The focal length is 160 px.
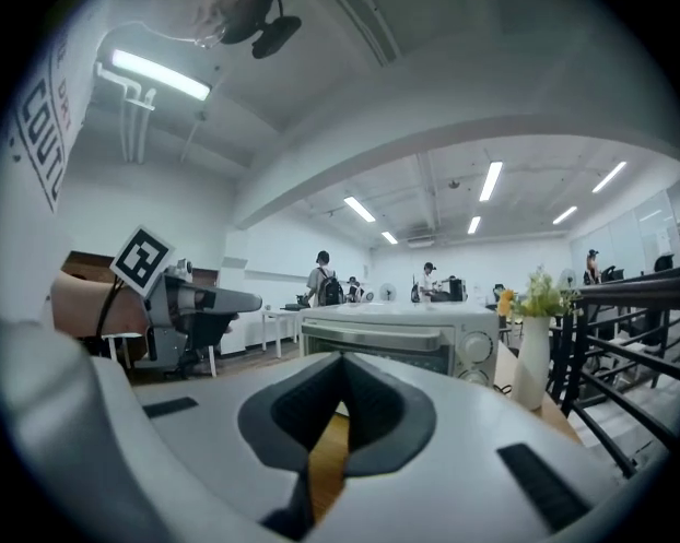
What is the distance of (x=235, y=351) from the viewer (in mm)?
2352

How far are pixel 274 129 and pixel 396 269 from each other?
5.311 meters

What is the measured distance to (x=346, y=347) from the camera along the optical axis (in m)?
0.361

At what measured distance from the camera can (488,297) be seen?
399.9 centimetres

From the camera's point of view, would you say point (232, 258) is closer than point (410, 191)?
Yes

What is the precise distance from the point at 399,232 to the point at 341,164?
4.989 metres

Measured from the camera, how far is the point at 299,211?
12.242 ft

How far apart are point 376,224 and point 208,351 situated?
4.935 metres

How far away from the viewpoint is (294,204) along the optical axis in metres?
3.576

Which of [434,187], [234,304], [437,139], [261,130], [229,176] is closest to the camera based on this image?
[234,304]

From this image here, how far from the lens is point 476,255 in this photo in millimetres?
4363

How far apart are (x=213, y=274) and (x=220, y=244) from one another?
0.515 metres

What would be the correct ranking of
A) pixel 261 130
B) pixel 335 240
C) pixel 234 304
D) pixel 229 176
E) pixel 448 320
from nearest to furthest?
1. pixel 234 304
2. pixel 448 320
3. pixel 261 130
4. pixel 229 176
5. pixel 335 240

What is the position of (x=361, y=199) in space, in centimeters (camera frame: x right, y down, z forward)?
(50.6, -174.0, 375.2)

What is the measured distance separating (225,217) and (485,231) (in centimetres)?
683.6

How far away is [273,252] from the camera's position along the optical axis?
318.1 cm

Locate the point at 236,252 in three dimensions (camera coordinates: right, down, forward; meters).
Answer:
(-1.670, -0.298, 2.420)

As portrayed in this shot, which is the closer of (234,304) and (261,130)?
(234,304)

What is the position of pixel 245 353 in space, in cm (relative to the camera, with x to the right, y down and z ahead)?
(-164.7, 142.1, 248.4)

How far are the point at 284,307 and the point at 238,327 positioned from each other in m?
0.944

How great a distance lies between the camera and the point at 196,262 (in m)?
2.093

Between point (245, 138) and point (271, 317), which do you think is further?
point (271, 317)

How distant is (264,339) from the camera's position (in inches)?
109.22
